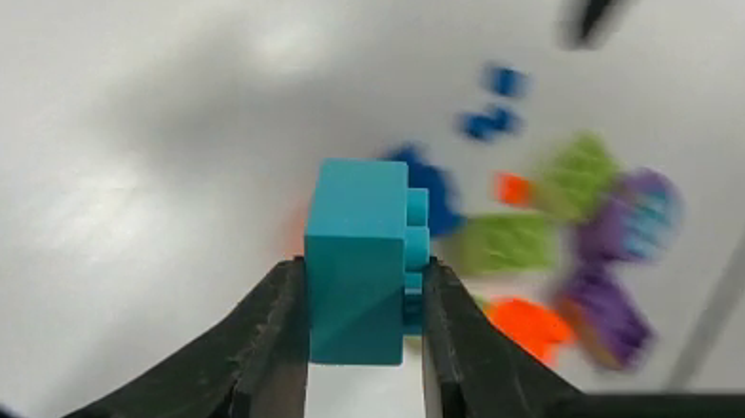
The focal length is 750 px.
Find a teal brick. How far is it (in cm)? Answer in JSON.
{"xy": [358, 257], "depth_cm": 13.9}
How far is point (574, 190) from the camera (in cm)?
41.7
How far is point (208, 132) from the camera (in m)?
0.34
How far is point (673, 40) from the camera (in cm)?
51.3
